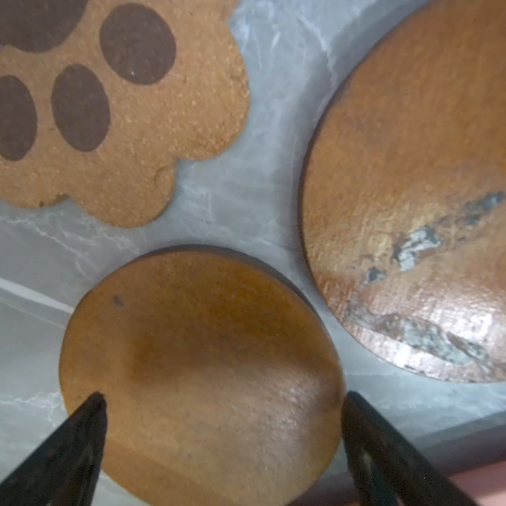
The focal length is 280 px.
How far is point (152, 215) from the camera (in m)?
0.099
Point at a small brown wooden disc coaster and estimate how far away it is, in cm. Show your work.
Location: (202, 372)
Opposite edges: (59, 375), (343, 375)
Apparent size = 343 − 59 = 284 px
Actual size ≈ 10.8 cm
Depth = focal length × actual size / apparent size = 280 × 10.8 / 284 = 10.6 cm
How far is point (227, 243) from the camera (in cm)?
10.5
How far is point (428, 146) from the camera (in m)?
0.080
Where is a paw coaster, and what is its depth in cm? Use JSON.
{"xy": [92, 110], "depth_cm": 9.3}
